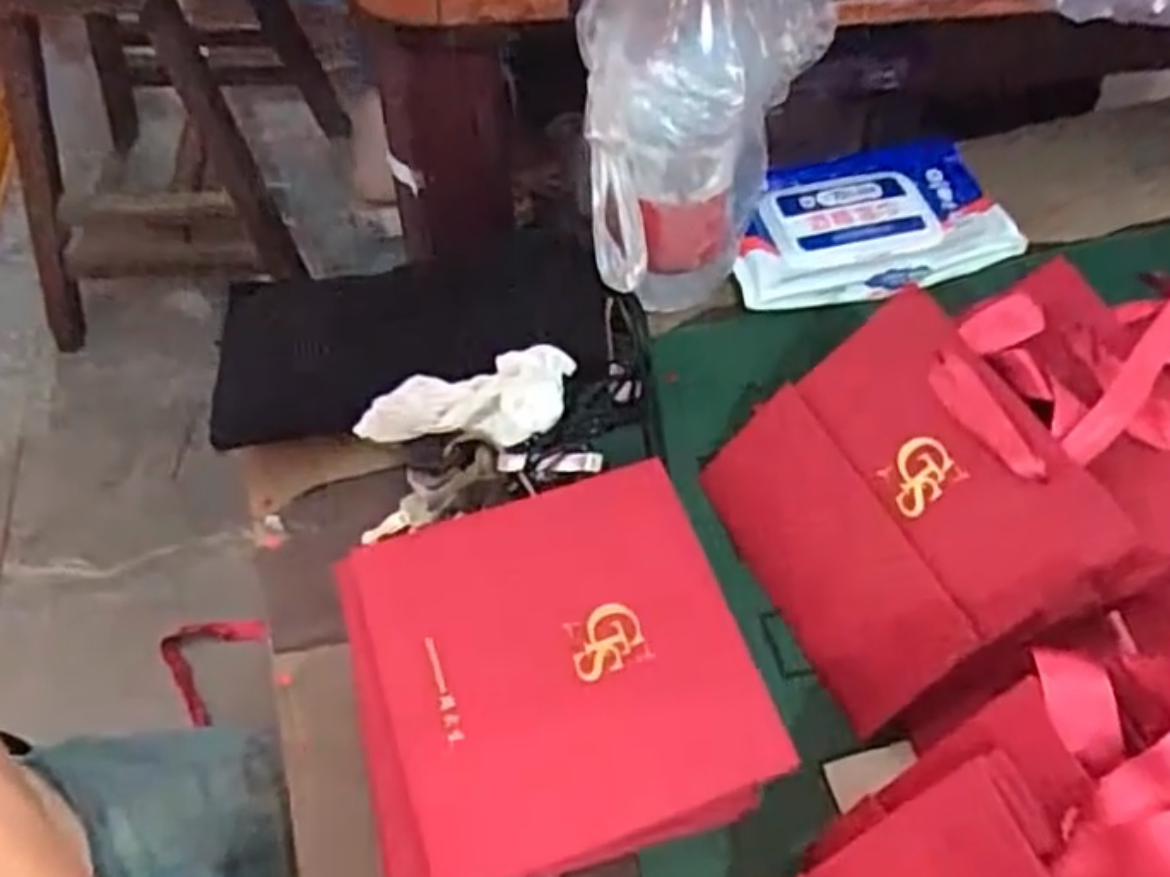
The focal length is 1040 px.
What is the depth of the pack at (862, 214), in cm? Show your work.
Edge pixels: (735, 281), (1014, 222)
Real size ~ 16.4 cm
Apparent size = sqrt((1014 - 735)**2 + (281 - 222)**2) = 285 px
Depth = focal length * real size / apparent size = 1040 * 16.4 / 285 = 59.8 cm
